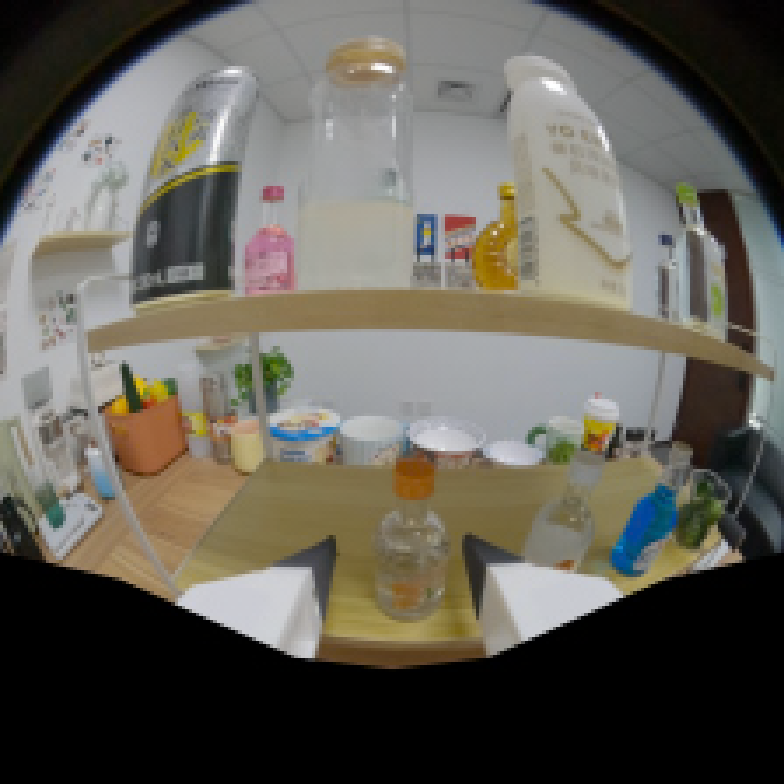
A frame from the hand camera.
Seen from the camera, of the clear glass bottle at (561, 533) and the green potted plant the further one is the green potted plant.
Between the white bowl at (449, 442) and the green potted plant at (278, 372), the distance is 0.964 meters.
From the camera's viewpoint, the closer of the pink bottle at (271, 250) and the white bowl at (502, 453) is the pink bottle.
